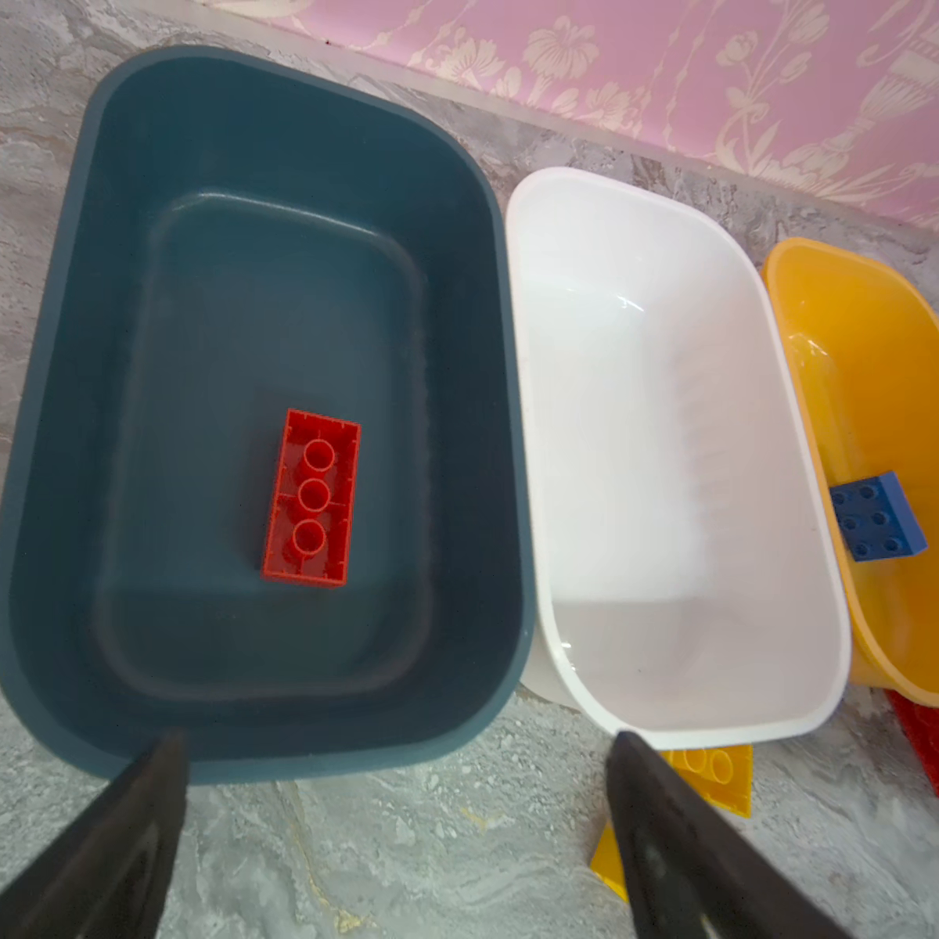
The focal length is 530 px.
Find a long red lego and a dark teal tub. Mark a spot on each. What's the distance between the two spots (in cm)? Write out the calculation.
Long red lego: pixel (307, 545), depth ≈ 21.3 cm
Dark teal tub: pixel (275, 268), depth ≈ 26.0 cm
Difference in the image plane ≈ 12.2 cm
Depth difference = 26.0 − 21.3 = 4.7 cm
Distance = √(difference in the image plane² + depth difference²) = √(12.2² + 4.7²) = 13.1 cm
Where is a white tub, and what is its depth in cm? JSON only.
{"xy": [693, 640], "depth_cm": 28.0}
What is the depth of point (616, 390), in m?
0.316
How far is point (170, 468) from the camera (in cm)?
21.8
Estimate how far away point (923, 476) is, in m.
0.341
